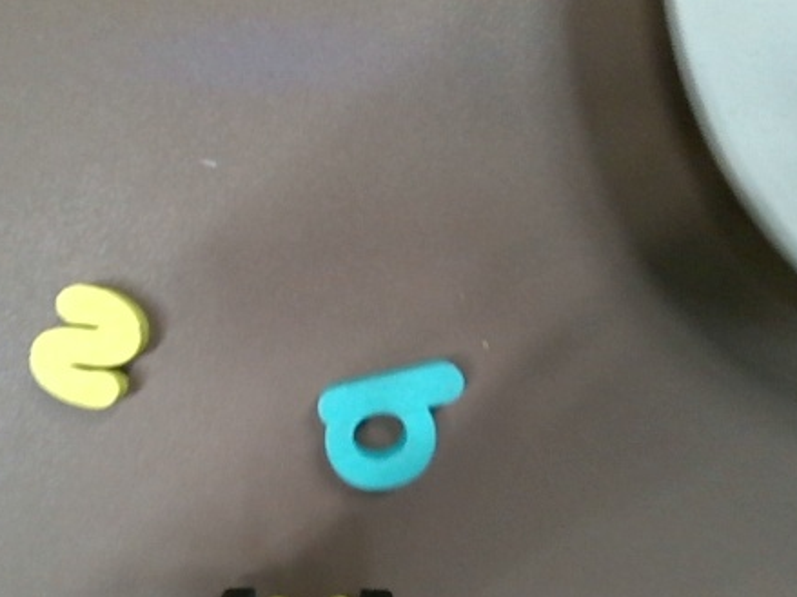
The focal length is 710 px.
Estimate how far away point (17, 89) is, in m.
0.14
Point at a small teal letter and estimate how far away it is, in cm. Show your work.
Location: (407, 394)
Endpoints: (385, 373), (410, 481)
Span in the image = √((410 − 385)² + (481 − 373)²) = 111 px
True span ≈ 2.4 cm
Distance = focal length × true span / span in the image = 710 × 2.4 / 111 = 15.4 cm
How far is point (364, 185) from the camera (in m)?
0.15
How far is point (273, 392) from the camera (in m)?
0.16
